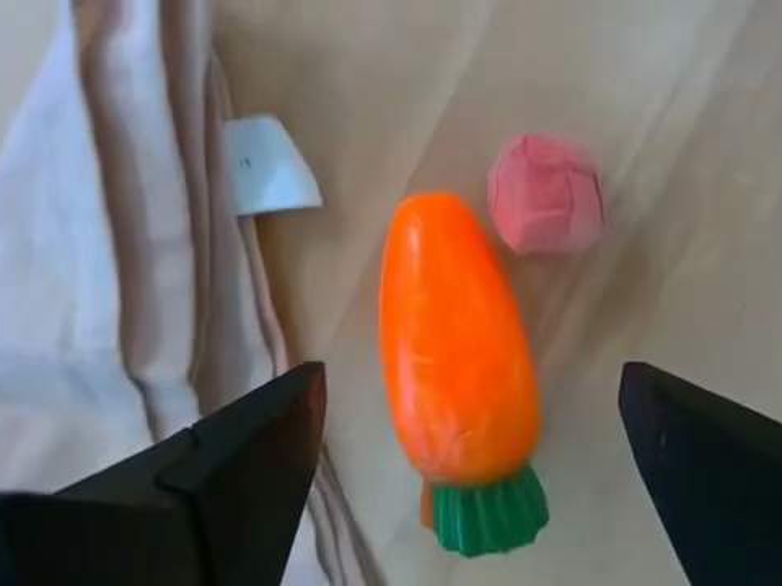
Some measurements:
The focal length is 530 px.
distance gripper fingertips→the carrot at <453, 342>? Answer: 1.8cm
